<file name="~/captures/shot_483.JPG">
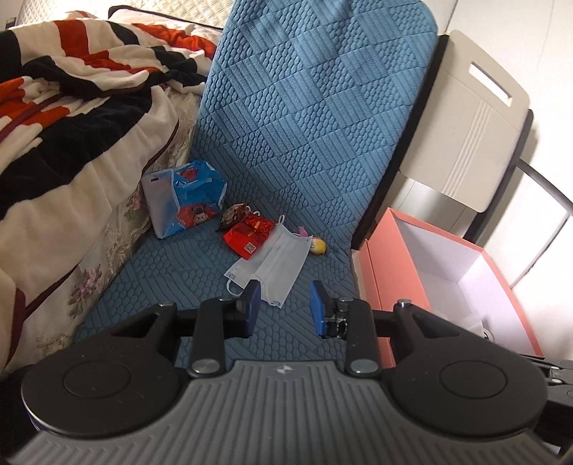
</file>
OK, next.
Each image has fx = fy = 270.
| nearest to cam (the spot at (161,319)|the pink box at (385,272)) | The spot at (161,319). |
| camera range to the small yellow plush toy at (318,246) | 52.4 centimeters. |
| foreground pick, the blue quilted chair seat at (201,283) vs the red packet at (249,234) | The blue quilted chair seat. |
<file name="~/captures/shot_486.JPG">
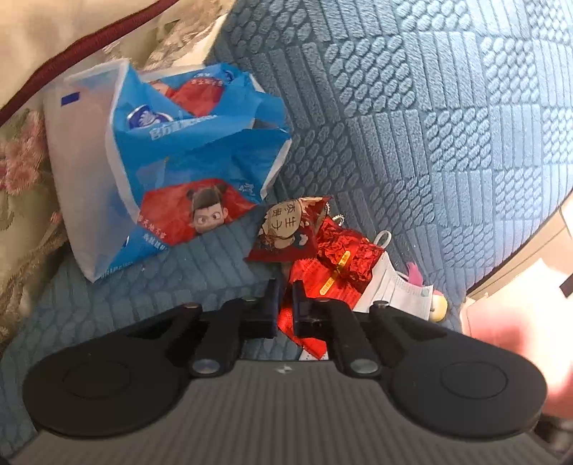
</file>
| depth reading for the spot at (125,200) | 9.5 centimeters. |
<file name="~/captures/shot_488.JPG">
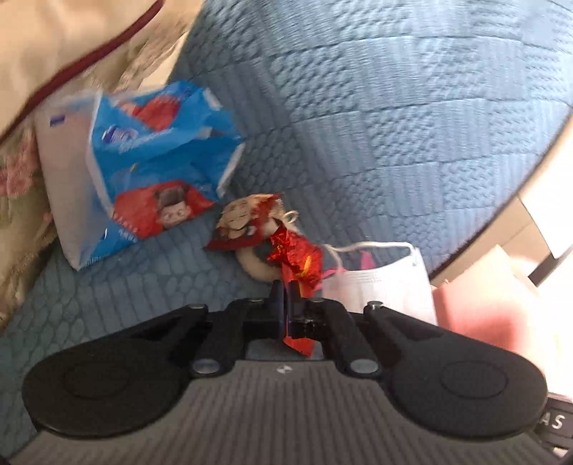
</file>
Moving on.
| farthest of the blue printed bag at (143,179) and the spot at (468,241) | The spot at (468,241). |
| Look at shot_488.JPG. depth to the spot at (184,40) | 17.9 centimeters. |
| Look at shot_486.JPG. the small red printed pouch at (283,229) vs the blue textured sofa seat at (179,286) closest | The blue textured sofa seat. |
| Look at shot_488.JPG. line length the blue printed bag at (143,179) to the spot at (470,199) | 31.9 centimeters. |
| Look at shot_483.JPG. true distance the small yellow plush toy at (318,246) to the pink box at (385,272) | 14.0 centimeters. |
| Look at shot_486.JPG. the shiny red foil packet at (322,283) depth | 20.0 centimeters. |
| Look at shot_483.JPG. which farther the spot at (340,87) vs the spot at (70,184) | The spot at (340,87). |
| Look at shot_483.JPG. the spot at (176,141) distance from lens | 47.0 centimeters. |
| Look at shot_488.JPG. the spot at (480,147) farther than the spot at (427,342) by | 14.9 centimeters. |
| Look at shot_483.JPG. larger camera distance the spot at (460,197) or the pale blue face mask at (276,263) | The spot at (460,197). |
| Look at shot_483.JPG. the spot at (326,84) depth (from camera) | 42.8 centimeters. |
